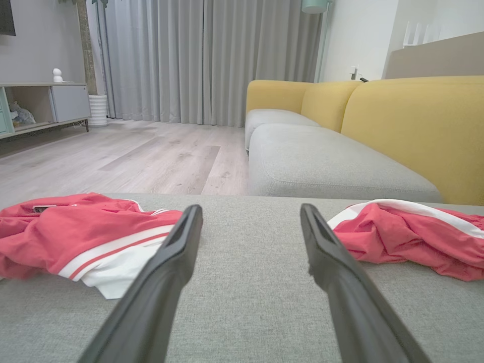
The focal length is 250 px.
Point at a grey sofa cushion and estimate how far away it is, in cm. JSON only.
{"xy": [308, 163], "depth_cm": 79.0}
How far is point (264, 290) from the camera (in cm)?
25.0
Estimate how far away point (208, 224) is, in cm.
36.0
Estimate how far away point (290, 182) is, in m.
0.706
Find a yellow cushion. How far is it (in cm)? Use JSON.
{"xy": [477, 130], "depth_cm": 68.2}
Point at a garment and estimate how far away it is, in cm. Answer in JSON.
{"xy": [472, 246], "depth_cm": 26.6}
